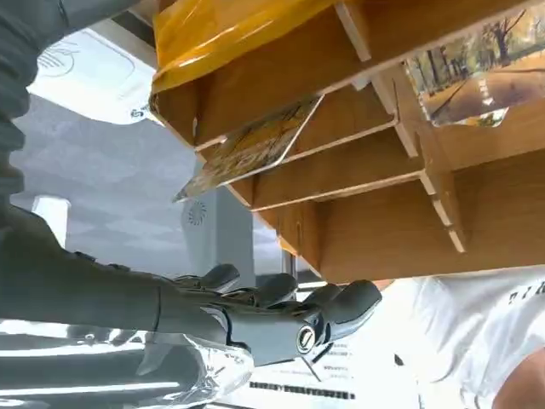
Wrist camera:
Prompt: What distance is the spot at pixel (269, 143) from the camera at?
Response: About 12.7 centimetres.

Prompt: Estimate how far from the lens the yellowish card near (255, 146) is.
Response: About 13.4 centimetres.

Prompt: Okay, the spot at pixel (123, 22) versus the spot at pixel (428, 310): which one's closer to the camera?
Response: The spot at pixel (123, 22).

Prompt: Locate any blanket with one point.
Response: Can't see any blanket.

